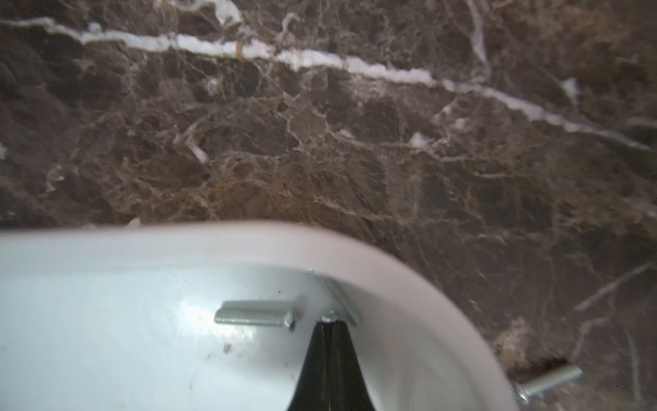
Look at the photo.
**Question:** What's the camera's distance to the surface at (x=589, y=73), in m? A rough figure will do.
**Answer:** Its depth is about 0.10m.

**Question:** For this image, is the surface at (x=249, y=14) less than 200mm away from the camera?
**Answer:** yes

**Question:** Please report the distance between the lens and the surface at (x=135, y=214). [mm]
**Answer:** Around 97mm.

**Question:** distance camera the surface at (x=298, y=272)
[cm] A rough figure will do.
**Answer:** Roughly 10cm.

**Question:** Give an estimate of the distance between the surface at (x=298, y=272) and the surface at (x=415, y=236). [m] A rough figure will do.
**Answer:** Approximately 0.05m.

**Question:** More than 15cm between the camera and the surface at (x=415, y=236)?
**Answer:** no

